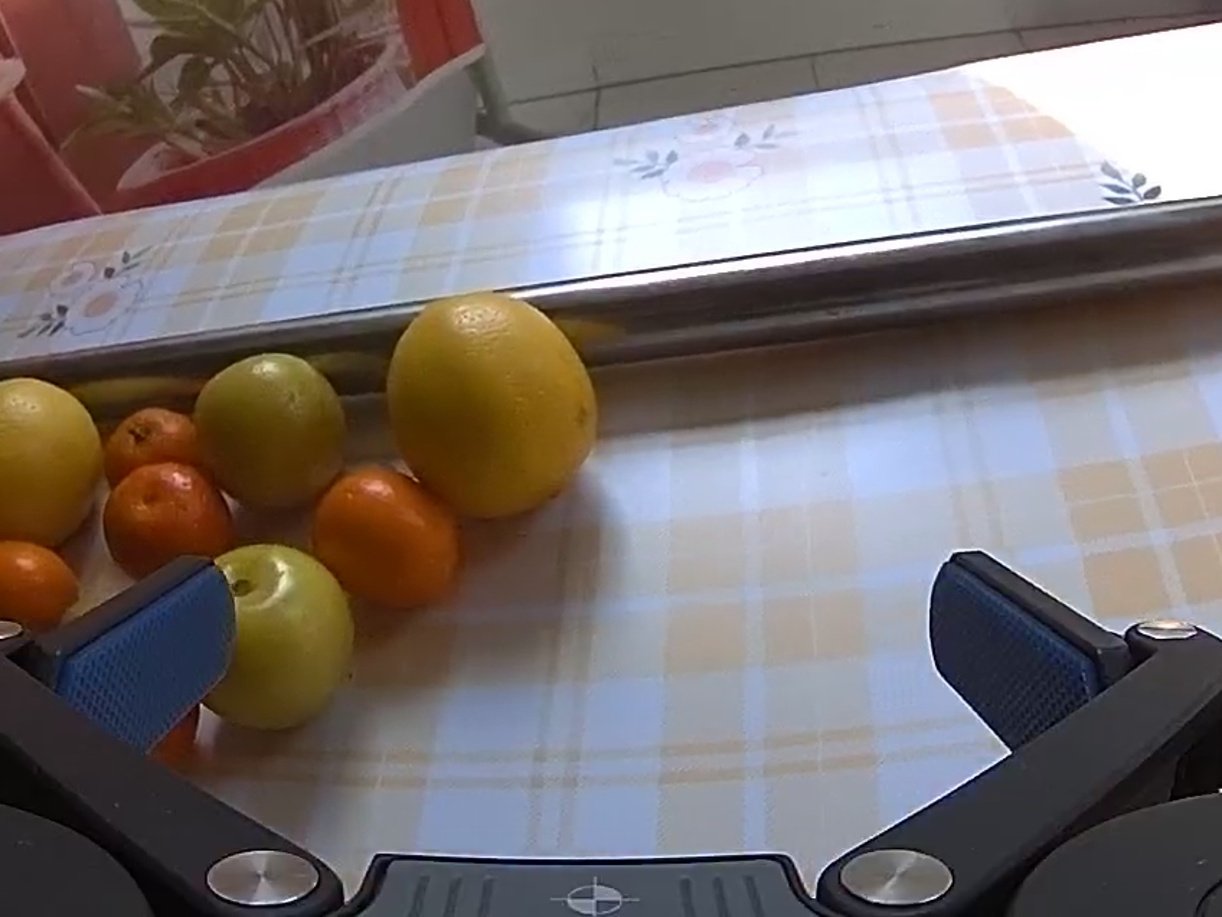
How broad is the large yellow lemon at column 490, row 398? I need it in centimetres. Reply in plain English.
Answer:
Around 5.8 cm, I'd say.
